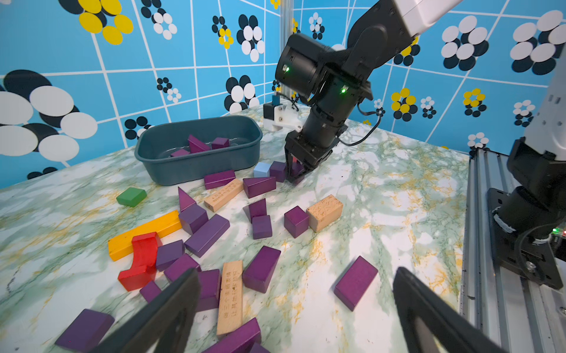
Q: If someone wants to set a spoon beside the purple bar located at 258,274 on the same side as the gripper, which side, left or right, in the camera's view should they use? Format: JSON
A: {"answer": "right"}
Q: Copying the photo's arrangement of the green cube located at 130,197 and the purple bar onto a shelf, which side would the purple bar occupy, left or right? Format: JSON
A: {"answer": "right"}
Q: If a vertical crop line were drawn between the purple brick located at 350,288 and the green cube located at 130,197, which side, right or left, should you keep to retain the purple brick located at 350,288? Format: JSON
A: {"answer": "right"}
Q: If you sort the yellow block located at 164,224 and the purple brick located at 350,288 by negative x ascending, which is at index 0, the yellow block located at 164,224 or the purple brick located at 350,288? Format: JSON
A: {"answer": "the purple brick"}
